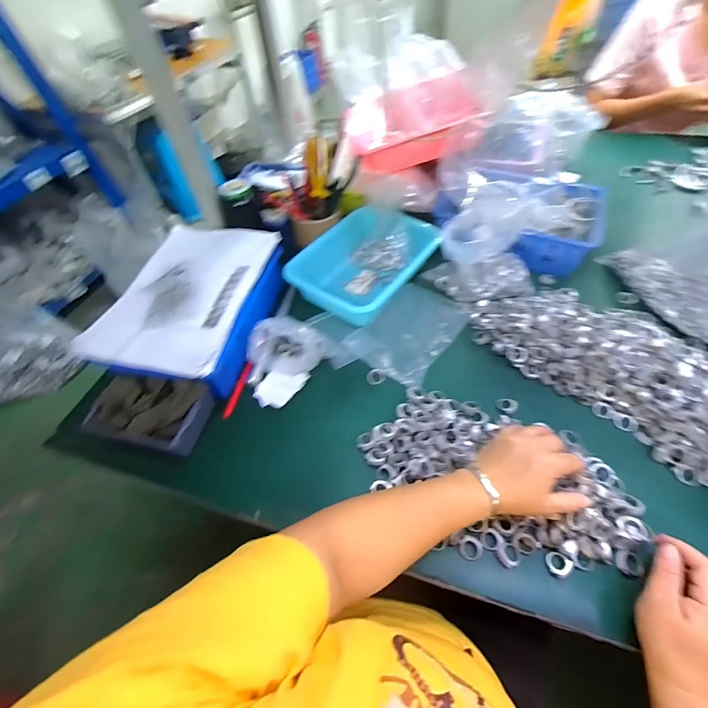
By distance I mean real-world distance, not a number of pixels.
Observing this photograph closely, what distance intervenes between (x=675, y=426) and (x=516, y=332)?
0.729ft

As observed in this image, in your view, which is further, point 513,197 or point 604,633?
point 513,197

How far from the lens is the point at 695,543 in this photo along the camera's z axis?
0.385 meters

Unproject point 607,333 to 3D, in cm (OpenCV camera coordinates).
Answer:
(35.9, -2.9, 47.8)

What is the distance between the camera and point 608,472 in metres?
0.419

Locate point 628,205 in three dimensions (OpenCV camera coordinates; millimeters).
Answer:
(704, -381, 866)

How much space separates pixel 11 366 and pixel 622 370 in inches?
94.16

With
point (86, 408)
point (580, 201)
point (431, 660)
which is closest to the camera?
point (431, 660)

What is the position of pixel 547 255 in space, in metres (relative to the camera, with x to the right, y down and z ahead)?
(0.352, -0.179, 0.614)

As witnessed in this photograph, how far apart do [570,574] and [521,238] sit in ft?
1.719

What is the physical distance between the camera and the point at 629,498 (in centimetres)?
40.1

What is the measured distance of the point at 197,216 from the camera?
2062mm

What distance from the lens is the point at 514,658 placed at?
1.397ft

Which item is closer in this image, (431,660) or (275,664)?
(275,664)

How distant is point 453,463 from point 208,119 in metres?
2.665

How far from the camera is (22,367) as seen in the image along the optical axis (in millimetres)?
1724

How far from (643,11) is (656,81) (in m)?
0.171

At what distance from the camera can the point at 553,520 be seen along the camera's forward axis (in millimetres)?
383

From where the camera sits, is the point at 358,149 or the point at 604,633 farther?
the point at 358,149

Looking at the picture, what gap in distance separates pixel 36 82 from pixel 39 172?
0.335m

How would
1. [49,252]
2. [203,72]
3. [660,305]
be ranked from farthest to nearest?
[203,72] → [49,252] → [660,305]

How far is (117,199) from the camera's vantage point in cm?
175.7

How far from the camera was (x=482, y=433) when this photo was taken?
0.447m
